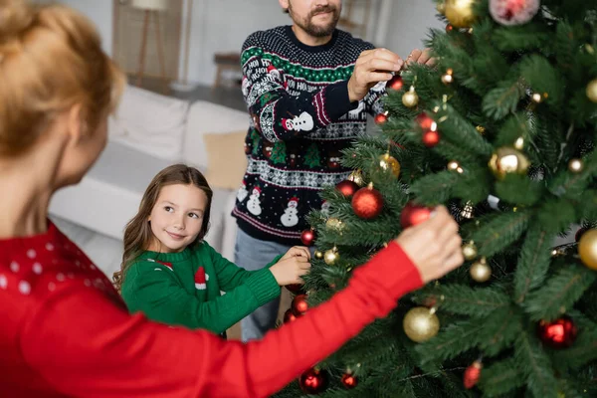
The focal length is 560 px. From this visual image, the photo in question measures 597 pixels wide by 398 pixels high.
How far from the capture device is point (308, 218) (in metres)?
1.15

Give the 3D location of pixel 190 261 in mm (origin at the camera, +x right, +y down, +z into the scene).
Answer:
(-254, 147, 1322)

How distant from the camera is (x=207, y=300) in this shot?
4.25 feet

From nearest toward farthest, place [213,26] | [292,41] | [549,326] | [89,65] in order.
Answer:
[89,65]
[549,326]
[292,41]
[213,26]

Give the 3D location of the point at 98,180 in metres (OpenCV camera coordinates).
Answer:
(-1.16, -0.11, 3.26)

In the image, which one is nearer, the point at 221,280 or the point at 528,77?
the point at 528,77

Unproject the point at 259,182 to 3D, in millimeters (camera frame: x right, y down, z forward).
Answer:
(-105, -44, 1506)

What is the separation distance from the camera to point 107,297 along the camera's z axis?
696mm

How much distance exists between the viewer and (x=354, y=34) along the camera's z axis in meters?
6.52

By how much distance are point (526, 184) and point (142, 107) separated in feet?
10.9

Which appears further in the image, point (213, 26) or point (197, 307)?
point (213, 26)

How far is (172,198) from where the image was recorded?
1.31m

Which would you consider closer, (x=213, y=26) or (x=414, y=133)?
(x=414, y=133)

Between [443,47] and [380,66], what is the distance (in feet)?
0.64

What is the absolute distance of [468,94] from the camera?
0.91 m

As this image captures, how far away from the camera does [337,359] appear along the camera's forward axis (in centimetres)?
90

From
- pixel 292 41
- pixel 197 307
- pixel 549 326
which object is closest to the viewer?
pixel 549 326

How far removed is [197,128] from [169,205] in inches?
89.8

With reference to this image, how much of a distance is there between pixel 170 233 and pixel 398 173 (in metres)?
0.59

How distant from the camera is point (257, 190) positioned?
1.50 meters

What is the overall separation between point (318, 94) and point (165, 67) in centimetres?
602

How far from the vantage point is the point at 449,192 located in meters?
0.77

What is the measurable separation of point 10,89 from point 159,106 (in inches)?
125
